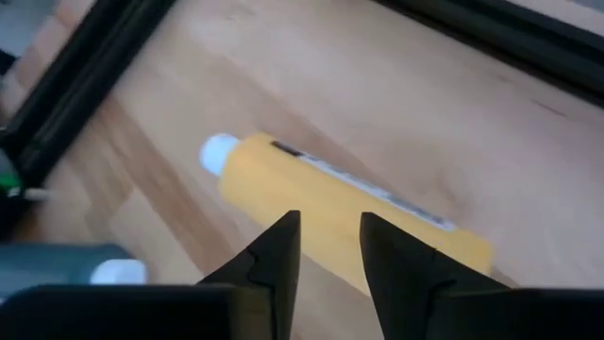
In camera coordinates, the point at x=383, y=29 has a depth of 205 millimetres.
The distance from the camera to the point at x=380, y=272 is 85 millimetres.
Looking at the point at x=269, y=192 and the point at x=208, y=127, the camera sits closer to the point at x=269, y=192.
